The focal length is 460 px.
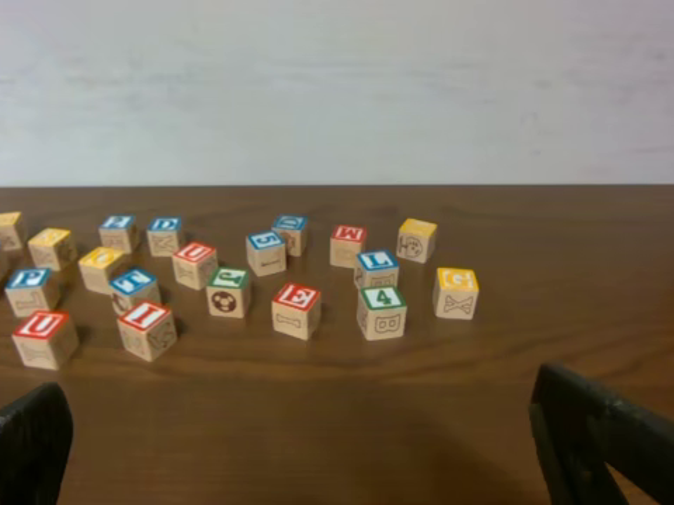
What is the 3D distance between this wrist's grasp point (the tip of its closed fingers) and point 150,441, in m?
0.224

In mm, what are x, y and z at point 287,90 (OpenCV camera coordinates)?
(-63, -201, 559)

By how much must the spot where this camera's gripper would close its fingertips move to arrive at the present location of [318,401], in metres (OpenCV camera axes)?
(-0.003, 0.066, 0.213)

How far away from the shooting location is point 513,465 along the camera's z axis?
27.6cm

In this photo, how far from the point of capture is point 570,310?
40.6 centimetres

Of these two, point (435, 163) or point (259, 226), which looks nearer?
point (259, 226)

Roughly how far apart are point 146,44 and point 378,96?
0.942 feet

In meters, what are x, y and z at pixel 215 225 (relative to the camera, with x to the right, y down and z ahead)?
(-0.141, -0.032, 0.516)

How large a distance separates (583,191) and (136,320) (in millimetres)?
572

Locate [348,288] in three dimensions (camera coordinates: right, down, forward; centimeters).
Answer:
(1.0, 3.3, 42.0)

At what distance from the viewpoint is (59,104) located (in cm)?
54.6

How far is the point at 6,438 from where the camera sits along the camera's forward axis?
0.069m

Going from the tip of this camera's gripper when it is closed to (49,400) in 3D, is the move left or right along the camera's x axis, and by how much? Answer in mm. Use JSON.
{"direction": "left", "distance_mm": 45}

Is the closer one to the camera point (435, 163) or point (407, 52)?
point (407, 52)

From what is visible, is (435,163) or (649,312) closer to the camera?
(649,312)

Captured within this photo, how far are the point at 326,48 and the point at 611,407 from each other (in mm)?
535

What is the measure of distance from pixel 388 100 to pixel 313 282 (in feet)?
0.906

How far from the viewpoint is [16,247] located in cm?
45.3

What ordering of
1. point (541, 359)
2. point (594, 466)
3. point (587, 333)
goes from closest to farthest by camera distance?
point (594, 466)
point (541, 359)
point (587, 333)

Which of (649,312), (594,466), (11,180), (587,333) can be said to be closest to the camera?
(594,466)

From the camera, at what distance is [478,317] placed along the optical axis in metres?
0.392

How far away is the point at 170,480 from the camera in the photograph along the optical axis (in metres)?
0.252

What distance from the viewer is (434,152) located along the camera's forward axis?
0.613 metres

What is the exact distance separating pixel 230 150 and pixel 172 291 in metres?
0.255

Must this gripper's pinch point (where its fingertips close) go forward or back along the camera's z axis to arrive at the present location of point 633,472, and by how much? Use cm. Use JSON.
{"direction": "back", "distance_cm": 2.3}

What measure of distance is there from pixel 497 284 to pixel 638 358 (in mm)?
118

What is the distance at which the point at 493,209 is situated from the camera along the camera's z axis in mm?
574
